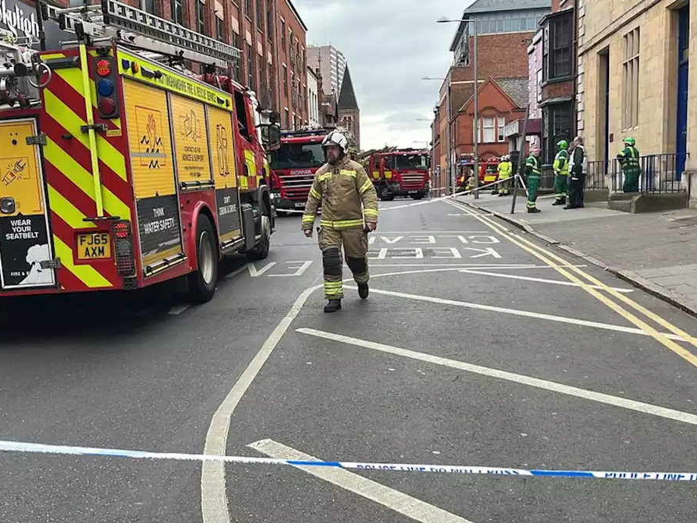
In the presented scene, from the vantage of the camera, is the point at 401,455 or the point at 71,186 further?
the point at 71,186

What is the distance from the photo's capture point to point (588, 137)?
2735cm

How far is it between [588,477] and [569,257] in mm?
9053

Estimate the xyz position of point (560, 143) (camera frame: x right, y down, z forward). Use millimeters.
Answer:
(6589, -3680, 23661)

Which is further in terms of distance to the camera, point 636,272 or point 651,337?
point 636,272

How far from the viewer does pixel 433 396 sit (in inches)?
199

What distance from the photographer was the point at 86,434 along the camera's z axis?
4356 mm

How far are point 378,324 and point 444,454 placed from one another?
331 centimetres

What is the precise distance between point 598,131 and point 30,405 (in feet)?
81.7

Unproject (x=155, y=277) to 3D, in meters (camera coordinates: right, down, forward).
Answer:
(-1.89, 0.16, 7.16)

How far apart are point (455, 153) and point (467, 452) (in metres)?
73.4

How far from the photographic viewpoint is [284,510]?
3351 mm

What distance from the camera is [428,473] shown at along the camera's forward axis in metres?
3.79

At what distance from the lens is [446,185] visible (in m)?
71.3

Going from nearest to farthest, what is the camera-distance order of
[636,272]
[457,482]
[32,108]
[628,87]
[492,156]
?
[457,482]
[32,108]
[636,272]
[628,87]
[492,156]

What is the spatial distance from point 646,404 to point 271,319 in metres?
3.89

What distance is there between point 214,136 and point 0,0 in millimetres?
8249

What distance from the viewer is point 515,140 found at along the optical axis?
50076 mm

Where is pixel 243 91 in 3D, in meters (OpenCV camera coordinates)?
(-1.75, -2.81, 12.15)

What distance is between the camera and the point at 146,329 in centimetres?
739

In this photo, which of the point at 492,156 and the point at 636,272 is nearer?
the point at 636,272

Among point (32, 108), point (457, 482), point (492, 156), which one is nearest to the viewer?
point (457, 482)

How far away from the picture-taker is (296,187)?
26404 mm
